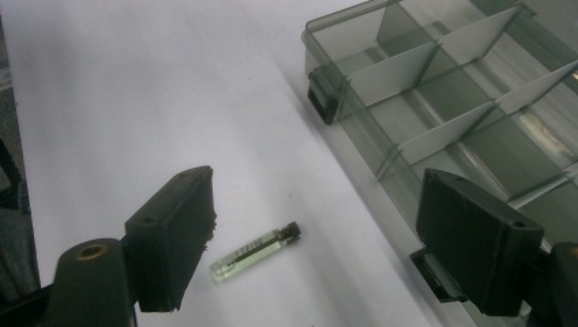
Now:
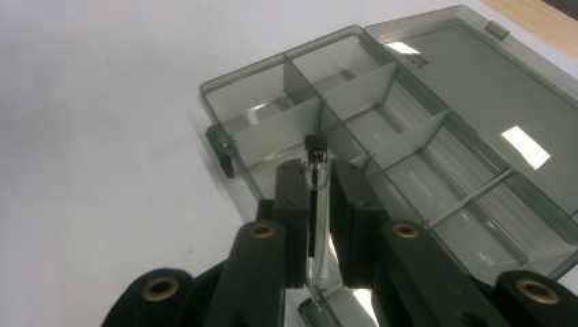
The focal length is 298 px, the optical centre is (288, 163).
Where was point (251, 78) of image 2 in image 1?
[353, 20]
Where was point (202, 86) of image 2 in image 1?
[308, 24]
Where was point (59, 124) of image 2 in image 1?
[143, 64]
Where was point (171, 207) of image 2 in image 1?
[266, 151]
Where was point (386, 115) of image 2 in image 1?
[485, 70]
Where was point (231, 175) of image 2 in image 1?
[329, 121]
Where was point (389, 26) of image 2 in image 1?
out of view
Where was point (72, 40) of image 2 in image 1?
out of view
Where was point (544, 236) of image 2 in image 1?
out of view
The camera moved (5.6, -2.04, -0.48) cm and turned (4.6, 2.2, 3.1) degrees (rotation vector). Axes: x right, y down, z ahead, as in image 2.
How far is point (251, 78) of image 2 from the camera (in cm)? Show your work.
Same point in image 1: (353, 20)
Lens distortion: small
Corrected for the turn = (353, 20) rotated by (-4.6, -2.2, -3.1) degrees = (332, 46)
Parallax in x = 332 - 251 = 81 px
Pixels from centre = 332 - 288 = 44 px
Depth = (focal length * move right - pixels from centre * move ahead) / parallax = (298 * 5.6 - 44 * (-0.48)) / 81 = (1668.8 - (-21.12)) / 81 = 1689.92 / 81 = 20.9 cm
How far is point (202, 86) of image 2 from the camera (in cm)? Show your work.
Same point in image 1: (308, 24)
Lens distortion: small
Corrected for the turn = (308, 24) rotated by (-4.6, -2.2, -3.1) degrees = (289, 52)
Parallax in x = 289 - 202 = 87 px
Pixels from centre = 289 - 288 = 1 px
Depth = (focal length * move right - pixels from centre * move ahead) / parallax = (298 * 5.6 - 1 * (-0.48)) / 87 = (1668.8 - (-0.48)) / 87 = 1669.28 / 87 = 19.2 cm
